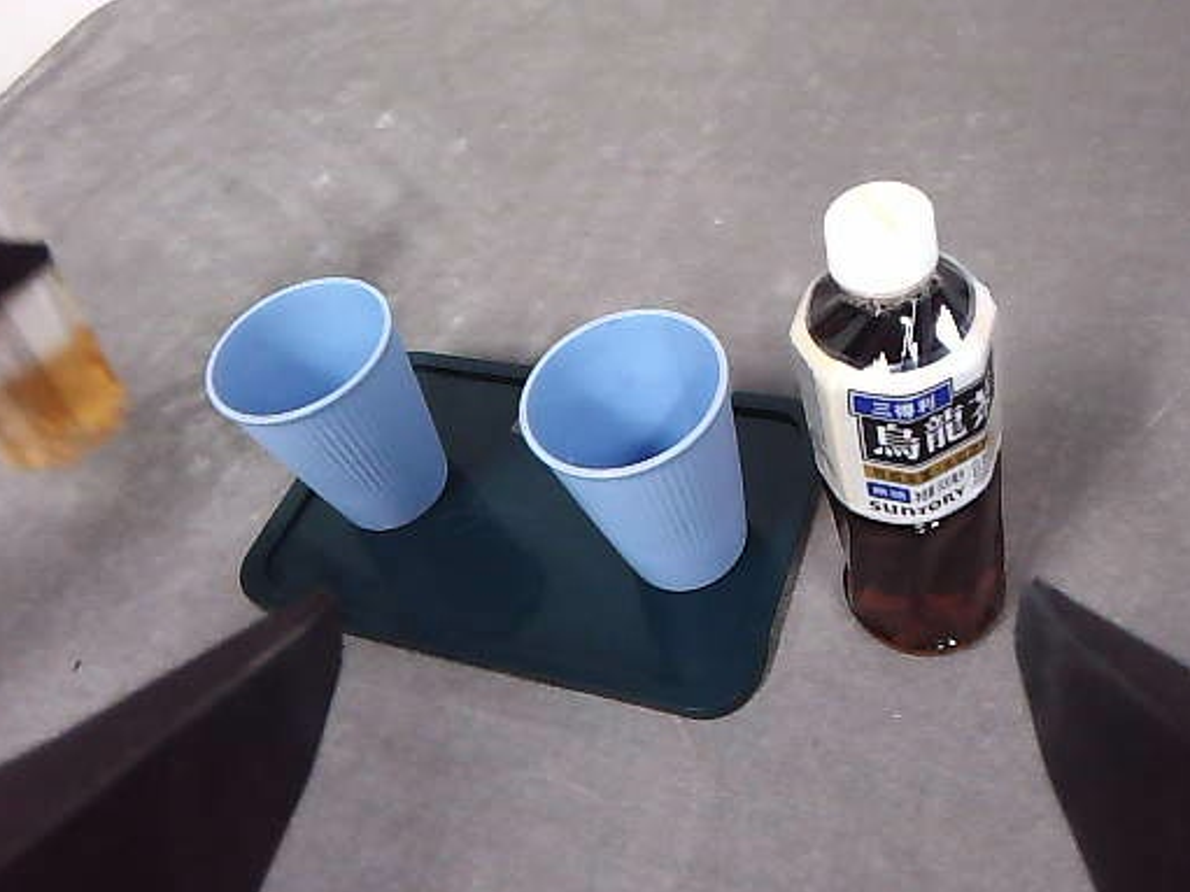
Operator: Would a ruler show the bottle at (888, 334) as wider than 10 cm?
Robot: No
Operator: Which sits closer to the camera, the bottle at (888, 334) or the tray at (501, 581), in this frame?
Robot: The bottle
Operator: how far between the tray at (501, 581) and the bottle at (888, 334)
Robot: 0.253 m
